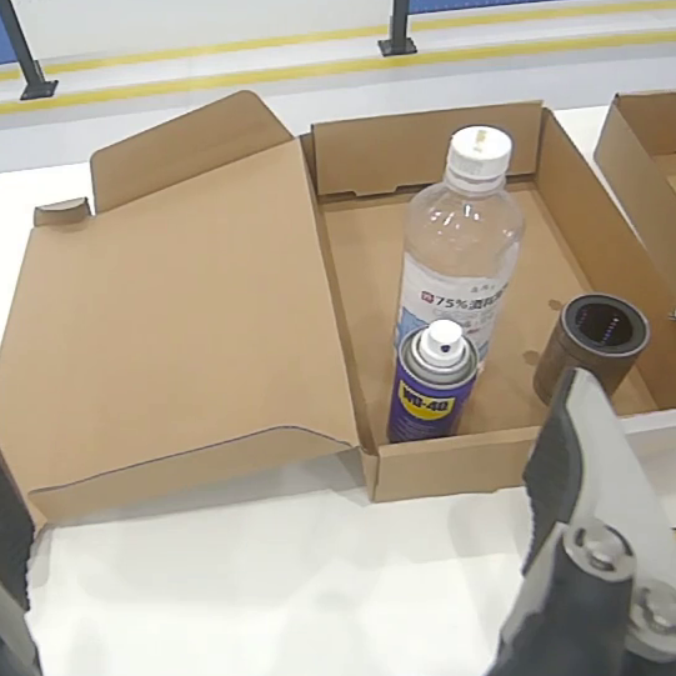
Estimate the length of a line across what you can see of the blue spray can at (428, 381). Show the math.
Real size ≈ 4.1 cm
Edges: (395, 377), (471, 388)
Size in the image = √((471 − 395)² + (388 − 377)²) = 77 px
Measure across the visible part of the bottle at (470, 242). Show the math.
Real size ≈ 6.1 cm
Edges: (405, 235), (517, 248)
Size in the image = √((517 − 405)² + (248 − 235)²) = 113 px
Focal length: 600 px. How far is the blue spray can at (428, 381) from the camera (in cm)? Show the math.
Depth = focal length × real size / size in the image = 600 × 4.1 / 77 = 31.9 cm
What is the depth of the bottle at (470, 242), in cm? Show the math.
Depth = focal length × real size / size in the image = 600 × 6.1 / 113 = 32.4 cm
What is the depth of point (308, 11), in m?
2.34
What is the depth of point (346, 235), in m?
0.53
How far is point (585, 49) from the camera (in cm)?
224.7
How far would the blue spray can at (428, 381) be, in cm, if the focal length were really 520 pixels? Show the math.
Depth = focal length × real size / size in the image = 520 × 4.1 / 77 = 27.7 cm
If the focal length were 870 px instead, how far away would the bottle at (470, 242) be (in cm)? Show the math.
Depth = focal length × real size / size in the image = 870 × 6.1 / 113 = 47.0 cm
